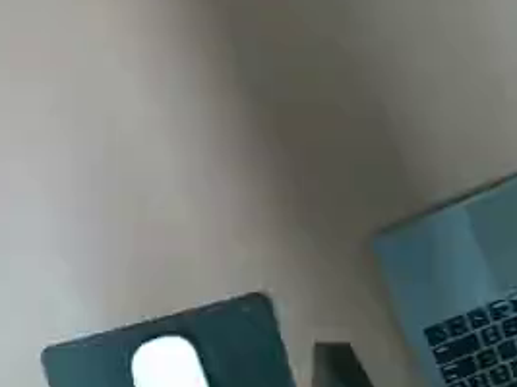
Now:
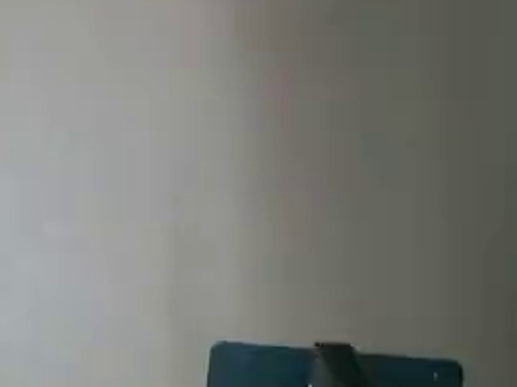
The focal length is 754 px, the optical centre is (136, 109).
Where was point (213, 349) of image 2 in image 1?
[44, 353]
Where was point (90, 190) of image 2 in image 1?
out of view
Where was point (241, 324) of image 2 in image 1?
[56, 324]
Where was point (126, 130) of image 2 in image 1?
out of view
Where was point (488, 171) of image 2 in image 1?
[218, 113]
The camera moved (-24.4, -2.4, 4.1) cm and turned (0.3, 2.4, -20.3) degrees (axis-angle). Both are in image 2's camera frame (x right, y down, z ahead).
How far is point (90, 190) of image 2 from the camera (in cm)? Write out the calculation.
Same point in image 1: out of view, so can't triangulate
Depth by eye ~ 60.4 cm
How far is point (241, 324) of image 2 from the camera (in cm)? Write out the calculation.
Same point in image 1: (56, 324)
Lens distortion: small
Without the rotation = (56, 324) rotated by (-0.3, -2.4, 20.3) degrees = (-47, 283)
Parallax in x = -47 - 241 = -288 px
Pixels from centre = -47 - 136 = -183 px
Depth = (focal length * move right - pixels from centre * move ahead) / parallax = (754 * (-24.4) - (-183) * 4.1) / (-288) = (-18397.6 - (-750.3)) / (-288) = -17647.3 / (-288) = 61.3 cm
